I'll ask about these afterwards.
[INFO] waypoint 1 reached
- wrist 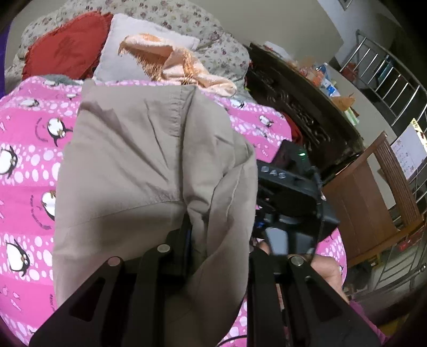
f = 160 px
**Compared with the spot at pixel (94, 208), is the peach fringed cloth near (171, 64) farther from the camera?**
yes

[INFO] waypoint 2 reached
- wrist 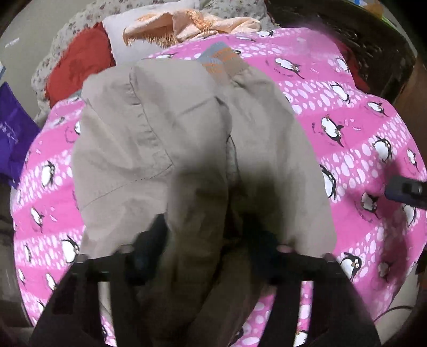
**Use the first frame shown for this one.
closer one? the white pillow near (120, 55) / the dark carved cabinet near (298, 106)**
the white pillow

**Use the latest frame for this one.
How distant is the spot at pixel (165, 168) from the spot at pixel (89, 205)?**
7.9 cm

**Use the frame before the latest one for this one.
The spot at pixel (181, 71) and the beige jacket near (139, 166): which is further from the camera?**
the spot at pixel (181, 71)

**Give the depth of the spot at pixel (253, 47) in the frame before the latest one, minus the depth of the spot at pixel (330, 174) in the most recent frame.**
70.1 cm

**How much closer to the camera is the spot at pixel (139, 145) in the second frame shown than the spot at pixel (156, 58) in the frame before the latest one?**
32.1 cm

